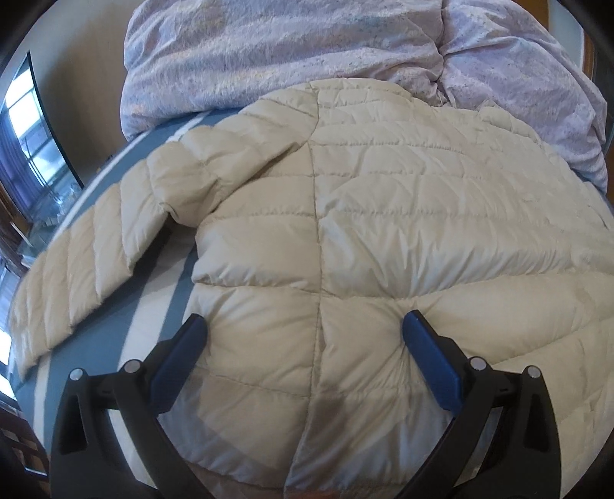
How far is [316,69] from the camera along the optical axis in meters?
0.280

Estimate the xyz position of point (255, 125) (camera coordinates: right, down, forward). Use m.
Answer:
(-0.050, -0.123, 0.205)

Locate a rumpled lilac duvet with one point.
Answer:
(307, 42)

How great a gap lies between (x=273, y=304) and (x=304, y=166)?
11.2 centimetres

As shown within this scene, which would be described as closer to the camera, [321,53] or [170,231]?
[170,231]

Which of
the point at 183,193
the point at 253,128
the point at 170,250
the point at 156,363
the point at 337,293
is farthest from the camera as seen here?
the point at 253,128

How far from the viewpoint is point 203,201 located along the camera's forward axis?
5.58 inches

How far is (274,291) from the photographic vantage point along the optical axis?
0.104m

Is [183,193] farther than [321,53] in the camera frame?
No

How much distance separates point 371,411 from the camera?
7.6 centimetres

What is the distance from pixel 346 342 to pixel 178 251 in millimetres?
133

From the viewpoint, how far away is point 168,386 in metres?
0.063

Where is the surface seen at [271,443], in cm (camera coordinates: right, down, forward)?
(-1.4, 7.6, 6.9)

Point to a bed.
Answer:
(104, 338)

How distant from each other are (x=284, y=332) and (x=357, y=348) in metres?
0.031

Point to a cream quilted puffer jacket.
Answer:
[384, 215]

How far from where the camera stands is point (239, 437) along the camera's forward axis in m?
0.071

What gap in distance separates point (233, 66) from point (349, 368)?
0.425 m

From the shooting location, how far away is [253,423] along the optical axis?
0.074 m

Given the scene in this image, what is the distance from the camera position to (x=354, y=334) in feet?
0.311
